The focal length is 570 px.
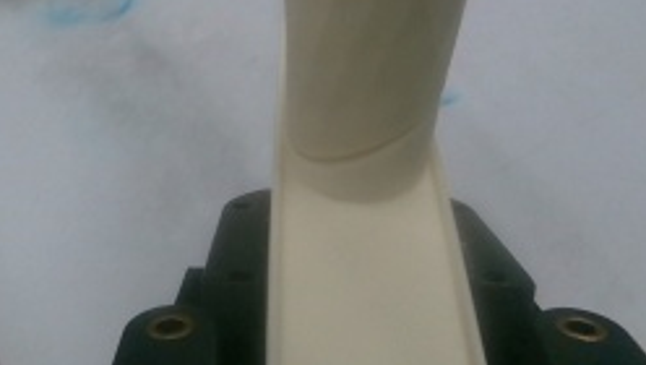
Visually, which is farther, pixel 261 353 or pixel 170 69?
pixel 170 69

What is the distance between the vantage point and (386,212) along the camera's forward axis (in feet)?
0.289

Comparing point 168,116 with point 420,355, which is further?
point 168,116

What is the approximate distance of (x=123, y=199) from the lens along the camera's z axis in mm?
244

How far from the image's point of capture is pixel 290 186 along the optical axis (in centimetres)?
9.1

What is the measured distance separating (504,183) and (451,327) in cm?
18.9

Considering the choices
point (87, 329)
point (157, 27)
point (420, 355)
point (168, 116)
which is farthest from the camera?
point (157, 27)

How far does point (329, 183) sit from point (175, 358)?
38mm

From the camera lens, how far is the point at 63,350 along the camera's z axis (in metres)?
0.203

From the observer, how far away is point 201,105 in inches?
10.97

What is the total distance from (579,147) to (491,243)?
201mm

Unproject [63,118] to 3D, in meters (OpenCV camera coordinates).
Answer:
(-0.126, -0.031, 0.272)

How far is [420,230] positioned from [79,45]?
274 mm

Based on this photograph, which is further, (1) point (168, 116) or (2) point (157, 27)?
(2) point (157, 27)

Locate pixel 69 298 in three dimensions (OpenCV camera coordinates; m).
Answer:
(-0.100, 0.046, 0.215)

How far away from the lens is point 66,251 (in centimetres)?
22.8

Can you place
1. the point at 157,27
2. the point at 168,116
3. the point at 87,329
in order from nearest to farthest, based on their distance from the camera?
the point at 87,329 → the point at 168,116 → the point at 157,27

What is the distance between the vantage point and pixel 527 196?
250 mm

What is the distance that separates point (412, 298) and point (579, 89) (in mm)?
249

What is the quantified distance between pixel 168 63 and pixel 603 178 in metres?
0.217

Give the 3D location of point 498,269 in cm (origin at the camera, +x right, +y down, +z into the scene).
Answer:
(2.6, 1.3, 8.6)

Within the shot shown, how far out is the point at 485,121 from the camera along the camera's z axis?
276mm

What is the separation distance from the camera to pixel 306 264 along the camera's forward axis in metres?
0.082
